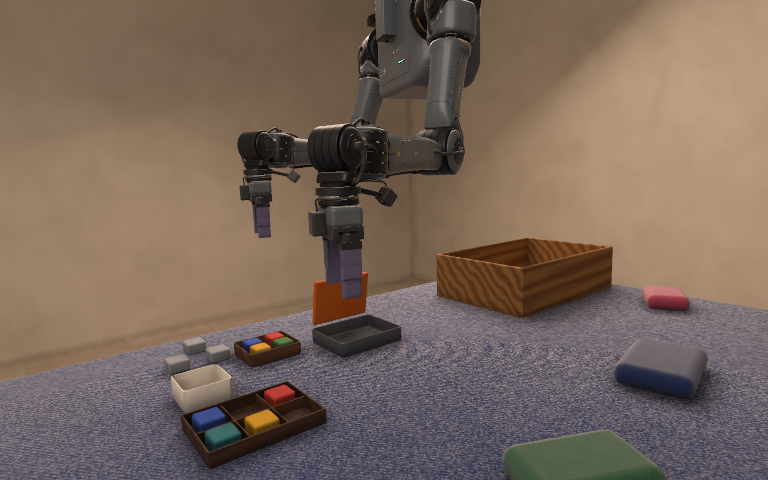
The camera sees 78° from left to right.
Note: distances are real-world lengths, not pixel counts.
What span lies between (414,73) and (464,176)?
3.599 meters

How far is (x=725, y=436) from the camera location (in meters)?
0.806

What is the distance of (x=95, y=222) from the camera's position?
3469 mm

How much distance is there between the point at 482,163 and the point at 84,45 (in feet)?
10.893

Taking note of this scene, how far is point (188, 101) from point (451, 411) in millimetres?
3631

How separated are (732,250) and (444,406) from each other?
2923 mm

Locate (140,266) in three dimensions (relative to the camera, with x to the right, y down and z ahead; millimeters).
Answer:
(-1899, 207, 3682)

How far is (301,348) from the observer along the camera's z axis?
1278 millimetres

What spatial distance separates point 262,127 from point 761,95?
358.7cm

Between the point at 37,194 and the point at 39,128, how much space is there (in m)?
0.449

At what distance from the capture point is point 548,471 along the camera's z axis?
0.651 metres

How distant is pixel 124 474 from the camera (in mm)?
757

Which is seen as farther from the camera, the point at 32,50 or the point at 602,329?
the point at 32,50

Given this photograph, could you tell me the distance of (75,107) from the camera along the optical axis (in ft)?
10.925

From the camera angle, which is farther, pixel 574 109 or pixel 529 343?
pixel 574 109

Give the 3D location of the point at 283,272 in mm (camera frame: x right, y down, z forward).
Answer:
(-945, 306, 4440)

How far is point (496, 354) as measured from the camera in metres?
1.193

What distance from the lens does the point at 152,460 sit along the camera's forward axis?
0.792 meters

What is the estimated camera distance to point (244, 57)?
4.027m

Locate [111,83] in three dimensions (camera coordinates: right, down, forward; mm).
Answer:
(-1991, -1143, 3450)

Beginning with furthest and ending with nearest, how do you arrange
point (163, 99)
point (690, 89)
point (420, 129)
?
point (420, 129) → point (163, 99) → point (690, 89)

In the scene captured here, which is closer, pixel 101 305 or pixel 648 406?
pixel 648 406

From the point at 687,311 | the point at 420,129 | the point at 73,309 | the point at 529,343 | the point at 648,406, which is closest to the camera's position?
the point at 648,406
